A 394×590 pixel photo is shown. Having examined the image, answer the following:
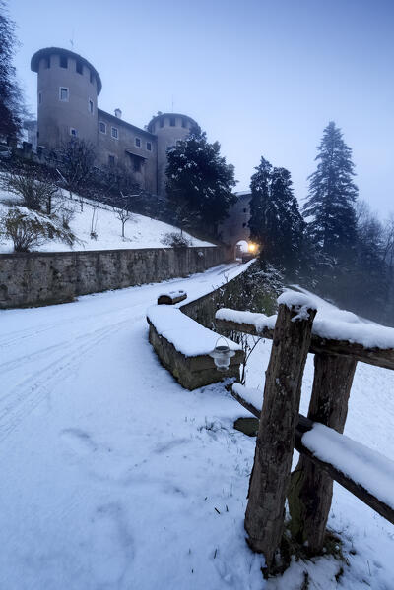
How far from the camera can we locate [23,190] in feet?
41.5

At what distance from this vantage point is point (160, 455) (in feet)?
8.76

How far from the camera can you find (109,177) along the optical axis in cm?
2670

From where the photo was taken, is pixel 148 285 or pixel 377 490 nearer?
pixel 377 490

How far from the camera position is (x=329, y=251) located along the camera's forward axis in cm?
2836

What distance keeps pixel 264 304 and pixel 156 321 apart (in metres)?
7.93

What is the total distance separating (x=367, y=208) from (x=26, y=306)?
51456mm

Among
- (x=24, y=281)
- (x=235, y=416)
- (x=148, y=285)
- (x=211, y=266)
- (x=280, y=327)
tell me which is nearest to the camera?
(x=280, y=327)

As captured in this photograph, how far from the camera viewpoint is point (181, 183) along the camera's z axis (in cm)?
2838

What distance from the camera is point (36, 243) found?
9.80m

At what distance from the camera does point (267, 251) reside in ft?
77.4

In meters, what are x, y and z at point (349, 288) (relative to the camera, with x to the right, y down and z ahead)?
(18.35, -0.77, 31.41)

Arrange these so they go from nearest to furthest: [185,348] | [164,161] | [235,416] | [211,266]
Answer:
[235,416] → [185,348] → [211,266] → [164,161]

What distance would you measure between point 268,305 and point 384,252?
33175mm

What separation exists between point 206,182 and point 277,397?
100 feet

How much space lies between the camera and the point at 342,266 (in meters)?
28.5

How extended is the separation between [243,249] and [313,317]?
45.0 meters

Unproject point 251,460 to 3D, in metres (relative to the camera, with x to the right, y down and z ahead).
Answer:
(0.57, 1.72, 2.70)

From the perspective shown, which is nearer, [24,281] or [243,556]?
[243,556]

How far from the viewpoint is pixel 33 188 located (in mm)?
13055

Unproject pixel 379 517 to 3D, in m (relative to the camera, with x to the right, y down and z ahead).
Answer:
(1.74, 2.12, 2.48)

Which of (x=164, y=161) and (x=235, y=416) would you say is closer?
(x=235, y=416)

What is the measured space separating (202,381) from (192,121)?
143 ft
